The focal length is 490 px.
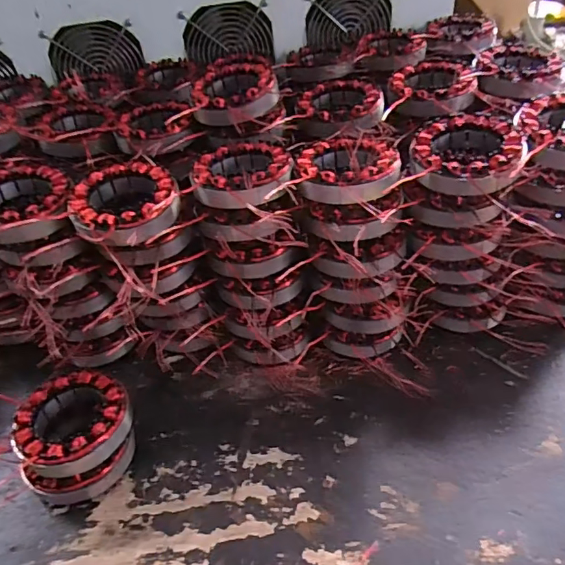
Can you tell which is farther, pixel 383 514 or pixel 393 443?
pixel 393 443

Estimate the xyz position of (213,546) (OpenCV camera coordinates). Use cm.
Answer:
(-5.1, 19.5, 36.4)

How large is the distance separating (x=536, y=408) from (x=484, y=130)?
0.243 metres

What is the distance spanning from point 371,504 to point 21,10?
0.653 meters

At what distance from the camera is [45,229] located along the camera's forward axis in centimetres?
39.8

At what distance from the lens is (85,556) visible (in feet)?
1.211

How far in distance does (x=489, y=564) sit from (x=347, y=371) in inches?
7.55

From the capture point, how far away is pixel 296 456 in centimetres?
41.4

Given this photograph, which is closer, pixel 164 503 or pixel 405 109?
pixel 164 503

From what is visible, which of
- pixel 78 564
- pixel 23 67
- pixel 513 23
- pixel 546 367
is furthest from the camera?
pixel 513 23

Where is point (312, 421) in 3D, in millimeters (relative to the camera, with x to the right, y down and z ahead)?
(26, 123, 438)

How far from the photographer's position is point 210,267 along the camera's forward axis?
449 mm

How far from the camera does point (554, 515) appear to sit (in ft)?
1.173

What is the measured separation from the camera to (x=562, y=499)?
36.7 centimetres

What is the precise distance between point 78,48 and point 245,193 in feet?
1.278

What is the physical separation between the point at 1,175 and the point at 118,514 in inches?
11.83

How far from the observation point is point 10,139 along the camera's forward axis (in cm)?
50.8

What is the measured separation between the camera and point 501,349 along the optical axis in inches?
18.70

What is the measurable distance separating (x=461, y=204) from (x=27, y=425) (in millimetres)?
387

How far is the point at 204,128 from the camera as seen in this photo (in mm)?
493

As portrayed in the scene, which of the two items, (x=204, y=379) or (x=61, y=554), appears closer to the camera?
(x=61, y=554)

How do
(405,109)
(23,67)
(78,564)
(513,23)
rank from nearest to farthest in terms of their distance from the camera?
(78,564) < (405,109) < (23,67) < (513,23)

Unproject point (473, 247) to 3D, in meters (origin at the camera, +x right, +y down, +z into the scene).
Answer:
(0.161, -0.029, 0.414)
